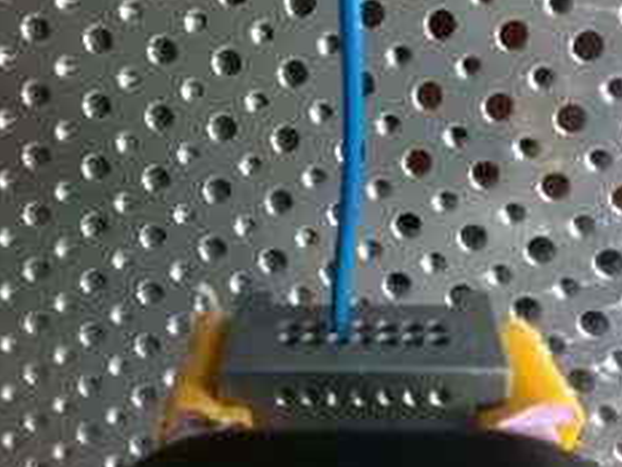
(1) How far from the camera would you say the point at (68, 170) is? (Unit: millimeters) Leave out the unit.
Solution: 263
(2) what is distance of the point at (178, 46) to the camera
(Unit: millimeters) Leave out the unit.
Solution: 241
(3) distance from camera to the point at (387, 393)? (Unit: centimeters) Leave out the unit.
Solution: 11.3
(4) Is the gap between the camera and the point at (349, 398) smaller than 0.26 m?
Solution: yes
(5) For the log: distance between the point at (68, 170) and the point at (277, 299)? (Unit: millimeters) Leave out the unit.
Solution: 78
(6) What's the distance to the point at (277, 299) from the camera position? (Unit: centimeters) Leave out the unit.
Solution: 26.1
